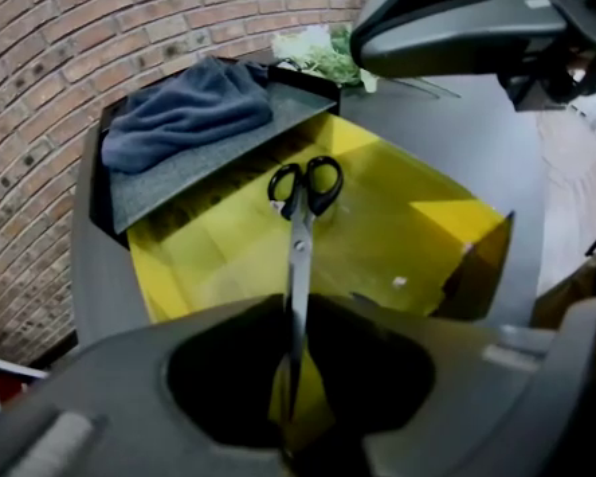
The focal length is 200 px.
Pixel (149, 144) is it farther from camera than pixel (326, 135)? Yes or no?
no
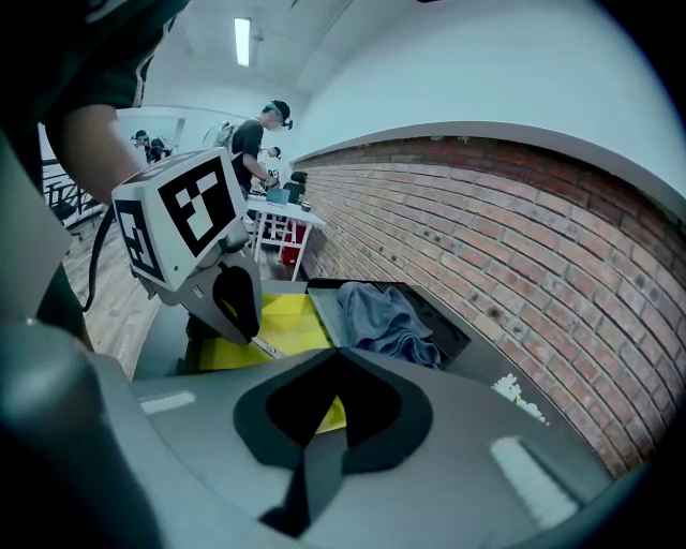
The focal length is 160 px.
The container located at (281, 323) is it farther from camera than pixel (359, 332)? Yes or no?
yes
